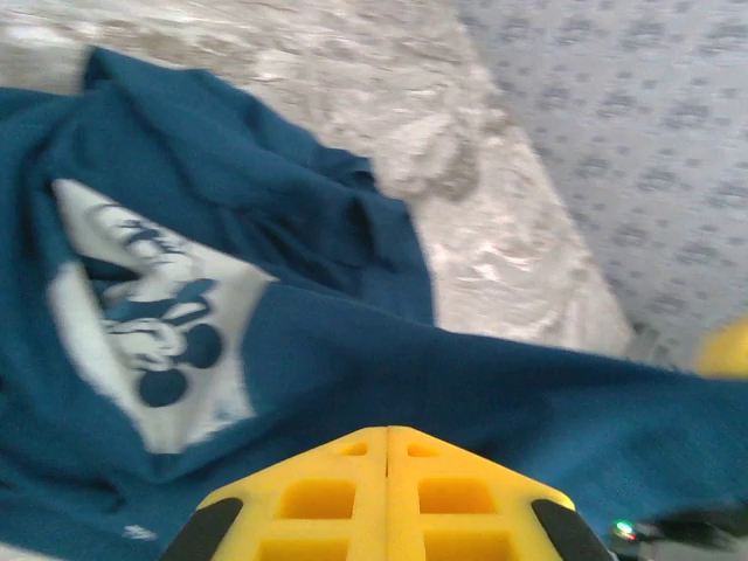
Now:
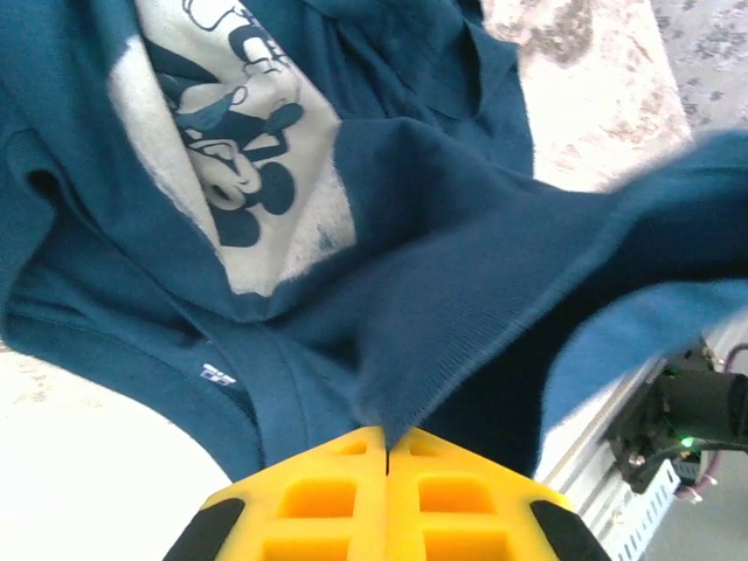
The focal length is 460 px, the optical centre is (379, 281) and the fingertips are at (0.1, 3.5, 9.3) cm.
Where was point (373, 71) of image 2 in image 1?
[281, 240]
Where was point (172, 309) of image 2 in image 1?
[98, 474]
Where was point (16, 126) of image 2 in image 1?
out of view
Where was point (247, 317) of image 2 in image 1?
[162, 476]
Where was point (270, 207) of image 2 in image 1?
[196, 363]
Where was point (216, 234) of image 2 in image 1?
[137, 401]
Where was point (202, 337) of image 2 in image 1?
[125, 498]
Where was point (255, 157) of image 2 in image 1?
[180, 322]
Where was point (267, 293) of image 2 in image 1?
[180, 451]
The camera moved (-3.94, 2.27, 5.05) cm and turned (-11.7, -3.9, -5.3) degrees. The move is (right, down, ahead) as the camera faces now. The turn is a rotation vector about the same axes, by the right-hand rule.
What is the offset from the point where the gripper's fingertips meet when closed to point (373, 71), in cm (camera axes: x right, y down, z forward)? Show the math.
Match in image 1: (281, 240)
Lens distortion: small
Without the rotation = (281, 240) rotated by (11.7, 3.9, 5.3) degrees = (319, 136)
Shift in y = 136 − 71 = 65 px
Pixels from centre = 136 − 281 = -145 px
Depth = (focal length × move down − pixels from centre × move ahead) / shift = (460 × 2.27 − (-145) × 5.05) / 65 = (1044.2 − (-732.25)) / 65 = 1776.45 / 65 = 27.3 cm
Right of the camera = (x − centre x) × depth / focal length = (373 − 379) × 27.3 / 460 = -0.4 cm
Down from the camera = (y − centre y) × depth / focal length = (71 − 281) × 27.3 / 460 = -12.5 cm
Offset = (right, down, depth) − fingertips = (-0.4, -12.5, 27.3) − (0.1, 3.5, 9.3) = (-0.5, -16.0, 18.0) cm
Between the fingers? no
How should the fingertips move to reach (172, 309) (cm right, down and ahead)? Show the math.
Match in image 1: (98, 474)
Lens distortion: small
Without the rotation = (98, 474) rotated by (11.7, 3.9, 5.3) degrees = (142, 344)
Shift in y = 344 − 309 = 35 px
Pixels from centre = 344 − 281 = 63 px
Depth = (focal length × move down − pixels from centre × move ahead) / shift = (460 × 2.27 − 63 × 5.05) / 35 = (1044.2 − 318.15) / 35 = 726.05 / 35 = 20.7 cm
Right of the camera = (x − centre x) × depth / focal length = (172 − 379) × 20.7 / 460 = -9.3 cm
Down from the camera = (y − centre y) × depth / focal length = (309 − 281) × 20.7 / 460 = 1.3 cm
Offset = (right, down, depth) − fingertips = (-9.3, 1.3, 20.7) − (0.1, 3.5, 9.3) = (-9.4, -2.2, 11.4) cm
Between the fingers? no
